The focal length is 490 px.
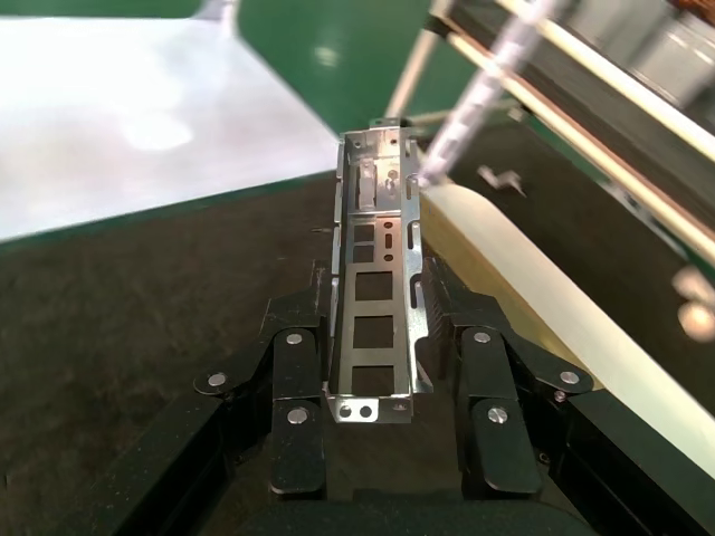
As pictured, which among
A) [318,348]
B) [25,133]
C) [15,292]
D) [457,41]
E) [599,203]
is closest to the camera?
[318,348]

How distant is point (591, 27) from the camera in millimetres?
1211

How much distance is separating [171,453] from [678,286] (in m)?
1.535

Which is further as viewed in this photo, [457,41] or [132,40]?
[457,41]

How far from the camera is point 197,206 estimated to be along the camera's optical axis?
0.356 metres

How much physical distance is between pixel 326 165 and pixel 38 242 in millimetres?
401

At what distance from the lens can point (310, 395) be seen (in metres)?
0.099

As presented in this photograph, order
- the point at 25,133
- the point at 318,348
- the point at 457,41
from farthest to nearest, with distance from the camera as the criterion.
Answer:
the point at 457,41, the point at 25,133, the point at 318,348

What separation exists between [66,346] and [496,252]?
0.398 meters

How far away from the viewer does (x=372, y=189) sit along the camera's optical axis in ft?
0.621

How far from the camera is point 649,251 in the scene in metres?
1.381

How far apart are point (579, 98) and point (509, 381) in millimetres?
909

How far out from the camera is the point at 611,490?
0.092 metres

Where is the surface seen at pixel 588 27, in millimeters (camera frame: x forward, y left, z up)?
(1217, -573, 600)

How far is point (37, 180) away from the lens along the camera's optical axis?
451 millimetres

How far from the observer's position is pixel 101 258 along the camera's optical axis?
300 millimetres

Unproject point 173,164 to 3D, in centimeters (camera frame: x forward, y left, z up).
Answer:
(53.4, 20.4, 11.4)

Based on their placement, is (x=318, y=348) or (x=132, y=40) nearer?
(x=318, y=348)

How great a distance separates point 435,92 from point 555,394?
5.346 feet

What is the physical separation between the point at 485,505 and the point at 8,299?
0.287m

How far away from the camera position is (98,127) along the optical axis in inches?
20.55

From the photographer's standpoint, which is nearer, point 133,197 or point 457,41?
point 133,197

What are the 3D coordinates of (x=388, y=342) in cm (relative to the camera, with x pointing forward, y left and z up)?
(14.6, -0.9, -2.2)
